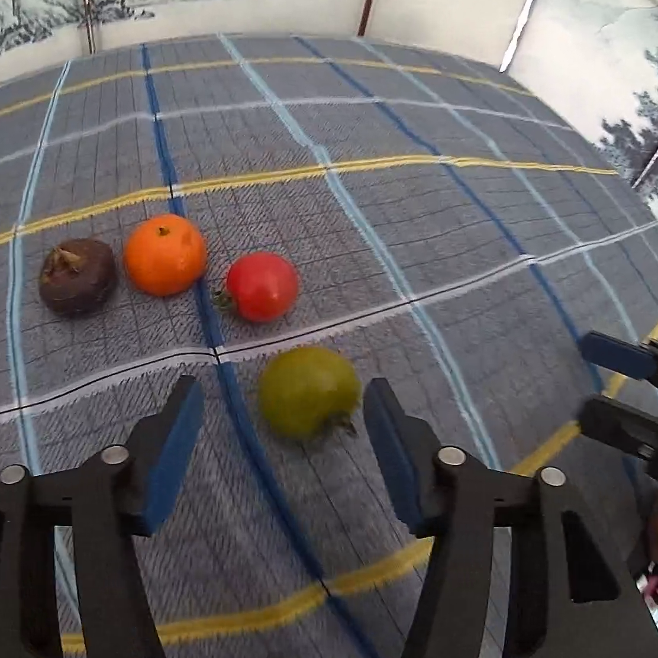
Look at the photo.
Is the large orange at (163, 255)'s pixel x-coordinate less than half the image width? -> Yes.
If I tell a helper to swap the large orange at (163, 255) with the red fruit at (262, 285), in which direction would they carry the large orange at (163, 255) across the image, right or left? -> Right.
